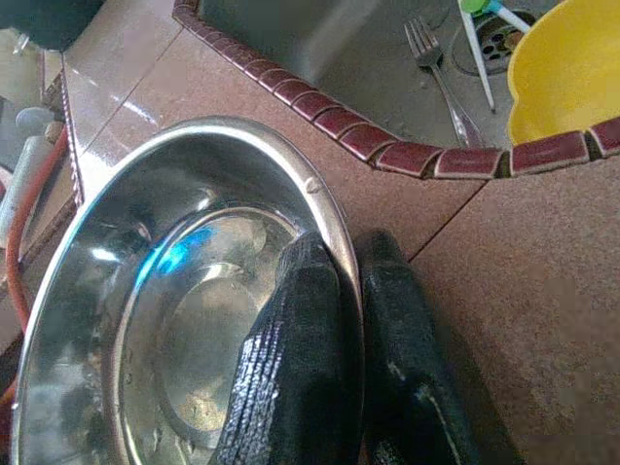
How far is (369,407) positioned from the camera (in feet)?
0.21

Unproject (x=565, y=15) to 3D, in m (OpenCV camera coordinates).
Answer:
(0.152, -0.130, 0.229)

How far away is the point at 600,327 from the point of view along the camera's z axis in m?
0.08

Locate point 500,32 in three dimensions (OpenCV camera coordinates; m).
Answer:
(0.165, -0.173, 0.333)

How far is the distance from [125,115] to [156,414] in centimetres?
25.4

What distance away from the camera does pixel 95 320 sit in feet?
0.57

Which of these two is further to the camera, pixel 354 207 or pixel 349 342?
pixel 354 207

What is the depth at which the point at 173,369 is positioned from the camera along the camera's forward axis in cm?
16.6

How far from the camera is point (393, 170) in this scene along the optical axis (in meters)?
0.13

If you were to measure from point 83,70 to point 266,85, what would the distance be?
0.40 meters

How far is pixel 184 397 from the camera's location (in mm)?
158

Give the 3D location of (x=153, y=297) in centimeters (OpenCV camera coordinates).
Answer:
(-7.1, 2.9, 17.8)

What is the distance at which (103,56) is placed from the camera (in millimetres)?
450

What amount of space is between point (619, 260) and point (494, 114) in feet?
0.82

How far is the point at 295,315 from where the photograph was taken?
0.07 meters

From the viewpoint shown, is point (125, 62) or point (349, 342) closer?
point (349, 342)

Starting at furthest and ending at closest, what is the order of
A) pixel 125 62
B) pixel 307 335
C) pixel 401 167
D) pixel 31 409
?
pixel 125 62 > pixel 31 409 > pixel 401 167 > pixel 307 335

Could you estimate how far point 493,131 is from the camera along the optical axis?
29.5 centimetres

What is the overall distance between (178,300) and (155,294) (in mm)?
12

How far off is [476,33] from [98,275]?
0.35 m

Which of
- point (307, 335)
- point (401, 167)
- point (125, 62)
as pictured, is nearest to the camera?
point (307, 335)

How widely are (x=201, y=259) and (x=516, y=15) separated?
33.8 centimetres

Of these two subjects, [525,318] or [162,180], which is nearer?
[525,318]
